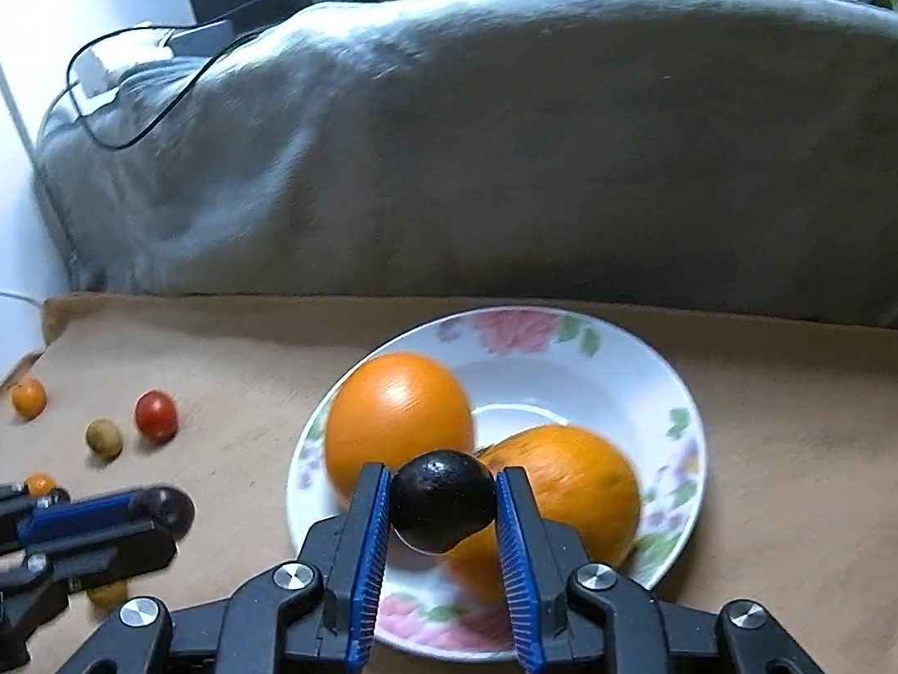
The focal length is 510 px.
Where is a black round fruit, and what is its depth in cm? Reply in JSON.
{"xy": [442, 512], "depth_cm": 11.0}
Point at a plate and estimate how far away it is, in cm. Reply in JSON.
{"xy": [669, 401], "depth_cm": 20.4}
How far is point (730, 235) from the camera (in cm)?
22.0
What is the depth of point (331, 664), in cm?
6.5
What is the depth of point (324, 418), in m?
0.24
